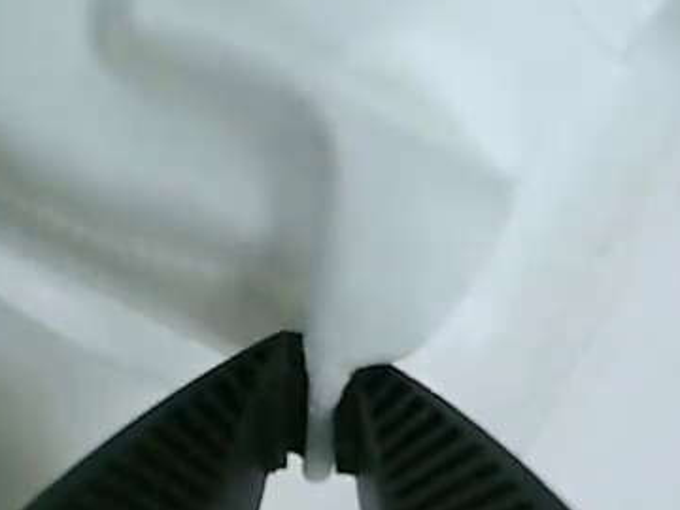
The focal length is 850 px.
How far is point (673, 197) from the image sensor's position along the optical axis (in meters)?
0.167

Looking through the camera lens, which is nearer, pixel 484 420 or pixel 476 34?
pixel 476 34

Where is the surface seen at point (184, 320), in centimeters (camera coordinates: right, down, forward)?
(-2.9, 1.2, 15.8)

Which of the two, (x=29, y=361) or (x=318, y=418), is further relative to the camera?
(x=29, y=361)

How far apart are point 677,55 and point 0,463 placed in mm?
154

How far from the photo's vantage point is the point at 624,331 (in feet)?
0.571

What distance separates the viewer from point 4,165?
0.474 ft

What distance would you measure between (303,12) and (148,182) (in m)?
0.038

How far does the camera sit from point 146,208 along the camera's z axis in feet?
0.476

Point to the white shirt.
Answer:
[229,72]

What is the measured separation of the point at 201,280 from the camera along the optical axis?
0.152 metres

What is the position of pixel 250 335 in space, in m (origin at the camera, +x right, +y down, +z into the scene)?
(-0.016, 0.015, 0.155)

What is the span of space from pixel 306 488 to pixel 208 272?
0.186 feet

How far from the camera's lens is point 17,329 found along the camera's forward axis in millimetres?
165

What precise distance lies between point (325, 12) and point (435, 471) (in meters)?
0.077

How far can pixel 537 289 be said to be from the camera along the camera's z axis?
0.171 meters

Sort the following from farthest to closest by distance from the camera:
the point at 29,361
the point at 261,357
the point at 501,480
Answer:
the point at 29,361 → the point at 261,357 → the point at 501,480

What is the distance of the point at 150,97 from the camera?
142 mm
